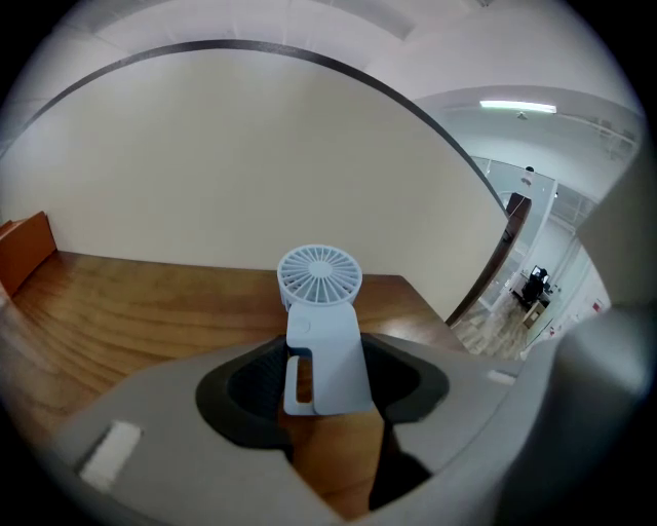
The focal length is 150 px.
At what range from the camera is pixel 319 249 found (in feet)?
0.417

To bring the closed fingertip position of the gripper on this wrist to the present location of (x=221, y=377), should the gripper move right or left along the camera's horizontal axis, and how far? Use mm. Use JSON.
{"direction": "left", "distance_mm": 47}

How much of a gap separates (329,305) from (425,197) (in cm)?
23.1

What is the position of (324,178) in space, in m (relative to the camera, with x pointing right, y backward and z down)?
(0.000, -0.161, -0.091)

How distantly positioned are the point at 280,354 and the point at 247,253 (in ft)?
0.444

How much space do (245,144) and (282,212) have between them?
0.264ft

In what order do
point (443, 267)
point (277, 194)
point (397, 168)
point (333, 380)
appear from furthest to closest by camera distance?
point (443, 267), point (397, 168), point (277, 194), point (333, 380)

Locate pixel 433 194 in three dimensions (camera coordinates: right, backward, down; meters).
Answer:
(0.179, -0.213, -0.108)

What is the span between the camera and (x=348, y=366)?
2.99 inches

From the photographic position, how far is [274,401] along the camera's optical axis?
0.068 metres

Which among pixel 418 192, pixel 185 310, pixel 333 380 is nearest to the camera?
pixel 333 380

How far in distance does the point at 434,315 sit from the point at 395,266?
0.349 ft

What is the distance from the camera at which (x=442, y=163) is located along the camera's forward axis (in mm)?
188

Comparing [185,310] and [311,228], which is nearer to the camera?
[185,310]

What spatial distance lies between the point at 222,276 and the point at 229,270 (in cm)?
1.3

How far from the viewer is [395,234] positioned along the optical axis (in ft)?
0.755

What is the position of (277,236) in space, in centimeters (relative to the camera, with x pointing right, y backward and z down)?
(-5.6, -17.9, -2.8)

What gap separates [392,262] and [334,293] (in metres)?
0.190

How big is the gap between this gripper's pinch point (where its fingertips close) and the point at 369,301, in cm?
9.7

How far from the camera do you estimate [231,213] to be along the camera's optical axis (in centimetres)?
14.9

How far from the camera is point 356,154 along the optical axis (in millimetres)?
156

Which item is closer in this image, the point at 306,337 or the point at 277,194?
the point at 306,337

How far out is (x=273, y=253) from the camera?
188 mm

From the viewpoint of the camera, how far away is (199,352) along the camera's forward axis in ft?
0.289

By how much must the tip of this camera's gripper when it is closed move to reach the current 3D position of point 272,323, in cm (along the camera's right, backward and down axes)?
(-5.6, -2.3, 0.4)

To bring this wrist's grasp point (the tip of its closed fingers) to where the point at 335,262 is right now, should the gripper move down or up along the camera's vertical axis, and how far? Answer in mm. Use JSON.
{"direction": "up", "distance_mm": 52}

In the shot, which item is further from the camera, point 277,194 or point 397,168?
point 397,168
